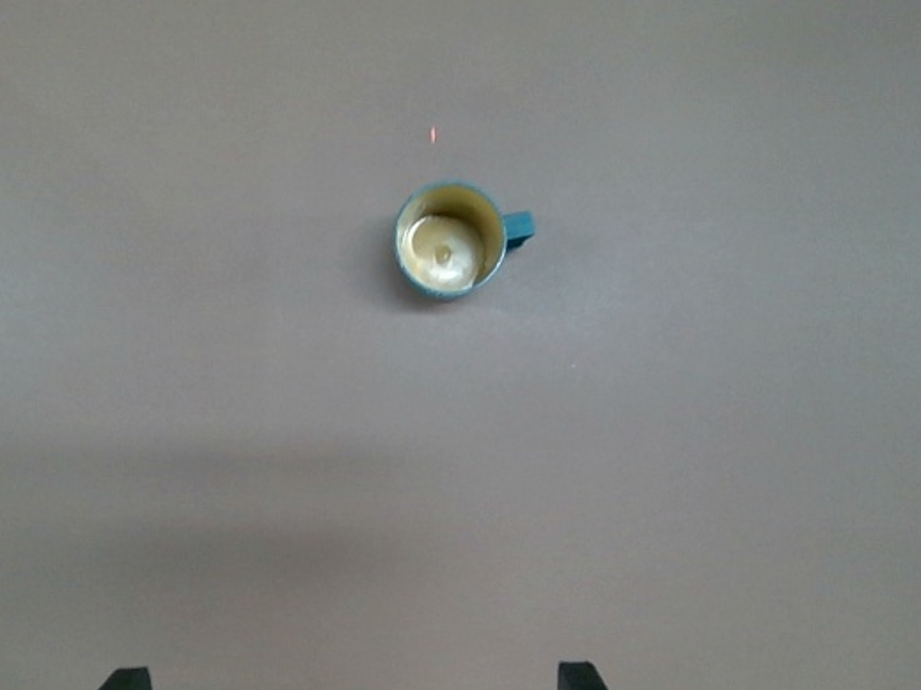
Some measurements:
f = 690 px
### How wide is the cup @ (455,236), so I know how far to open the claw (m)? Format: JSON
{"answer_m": 0.089}

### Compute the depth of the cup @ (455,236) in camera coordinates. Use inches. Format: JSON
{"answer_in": 22.5}

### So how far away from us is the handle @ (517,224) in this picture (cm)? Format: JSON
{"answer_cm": 54.2}

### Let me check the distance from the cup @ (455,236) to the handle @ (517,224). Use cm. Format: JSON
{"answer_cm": 5.6}

